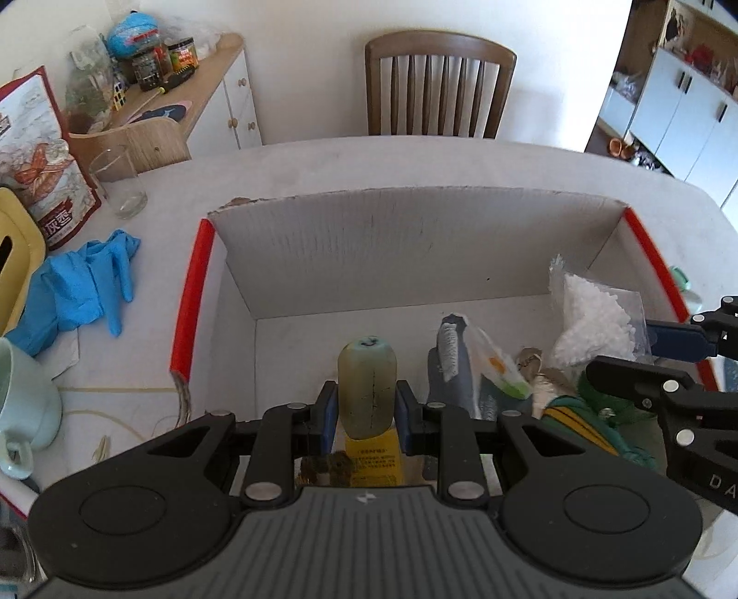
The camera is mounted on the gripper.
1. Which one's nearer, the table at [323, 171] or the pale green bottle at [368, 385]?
The pale green bottle
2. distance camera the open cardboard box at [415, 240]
About 210 mm
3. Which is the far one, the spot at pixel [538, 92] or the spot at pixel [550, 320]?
The spot at pixel [538, 92]
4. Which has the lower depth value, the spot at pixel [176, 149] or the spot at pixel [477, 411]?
The spot at pixel [477, 411]
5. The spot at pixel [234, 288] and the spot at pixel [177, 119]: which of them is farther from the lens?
The spot at pixel [177, 119]
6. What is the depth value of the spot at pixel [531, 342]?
About 250 mm
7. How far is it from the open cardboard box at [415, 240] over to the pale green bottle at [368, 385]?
About 107 mm
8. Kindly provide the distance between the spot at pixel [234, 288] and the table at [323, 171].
About 213 mm
